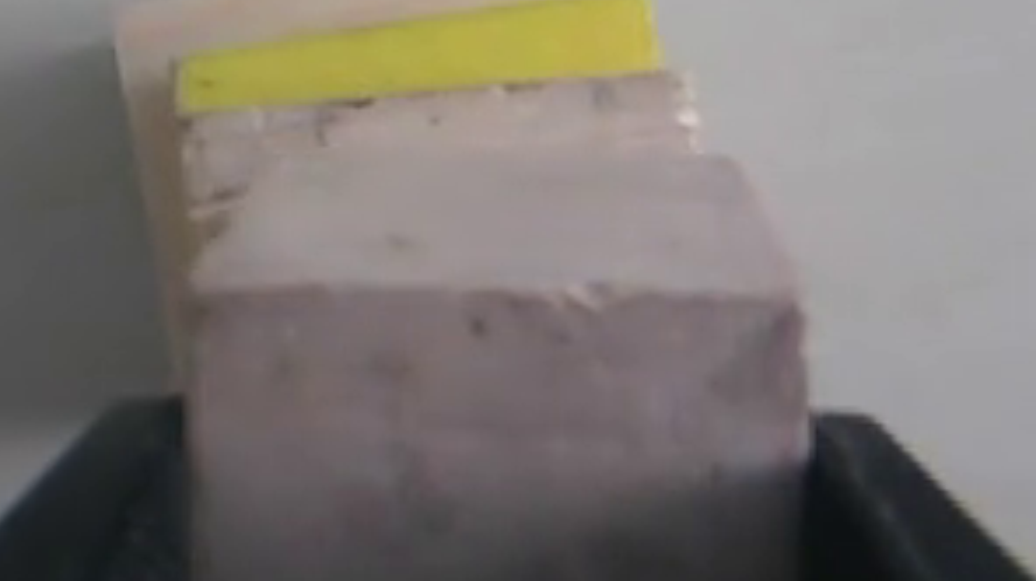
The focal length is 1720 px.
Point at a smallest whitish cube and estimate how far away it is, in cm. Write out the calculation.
Position in the image: (502, 435)
Edge pixels: (192, 493), (797, 507)
Size in the image = sqrt((797 - 192)^2 + (507 - 493)^2) = 605 px
Real size ≈ 3.7 cm
Depth = focal length * real size / size in the image = 1720 * 3.7 / 605 = 10.5 cm
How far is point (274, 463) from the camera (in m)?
0.106
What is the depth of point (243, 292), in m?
0.106
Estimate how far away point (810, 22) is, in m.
0.360
